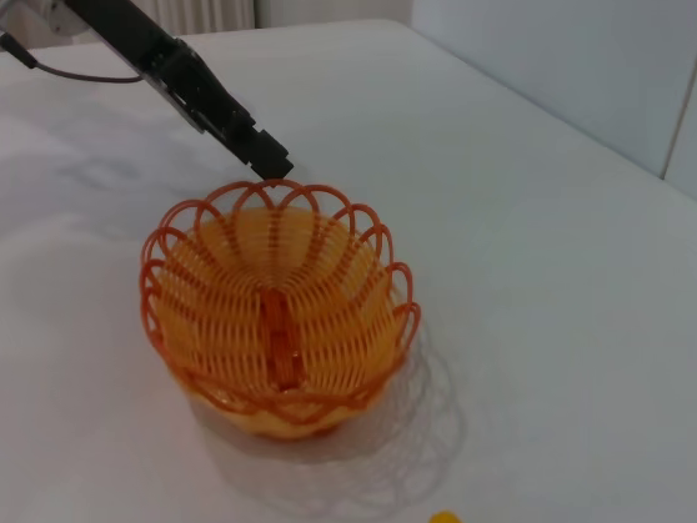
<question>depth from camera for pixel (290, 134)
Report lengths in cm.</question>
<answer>60.0</answer>
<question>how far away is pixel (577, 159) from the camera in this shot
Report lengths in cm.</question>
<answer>57.7</answer>
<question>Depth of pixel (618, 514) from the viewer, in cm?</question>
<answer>29.9</answer>
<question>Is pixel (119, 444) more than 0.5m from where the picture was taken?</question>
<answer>No.</answer>
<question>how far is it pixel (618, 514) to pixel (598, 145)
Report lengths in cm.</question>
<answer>36.7</answer>
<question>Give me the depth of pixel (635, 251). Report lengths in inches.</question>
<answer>18.4</answer>
